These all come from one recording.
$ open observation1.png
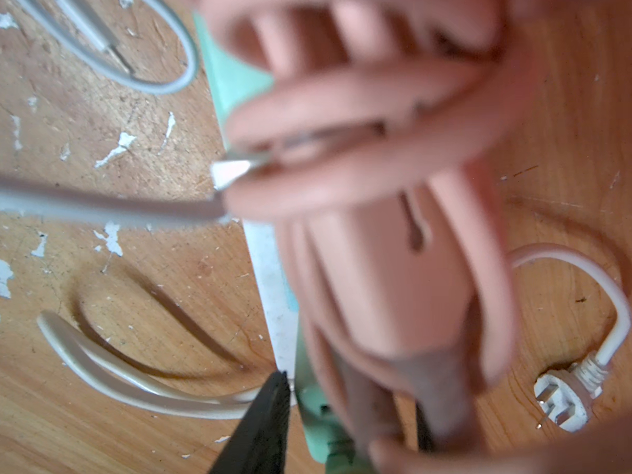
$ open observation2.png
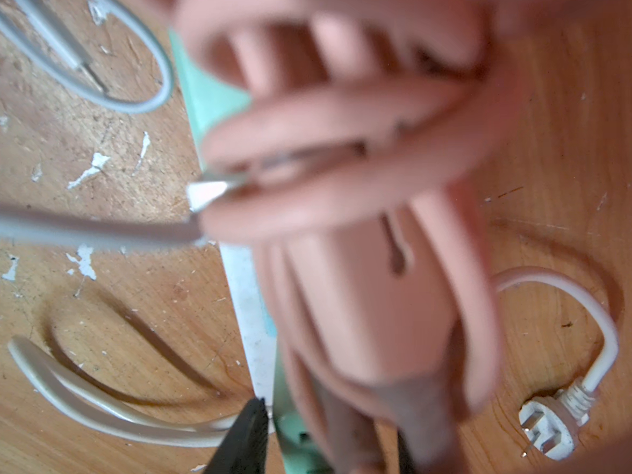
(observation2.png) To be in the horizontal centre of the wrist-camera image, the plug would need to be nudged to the left.
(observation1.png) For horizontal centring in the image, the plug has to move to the left.
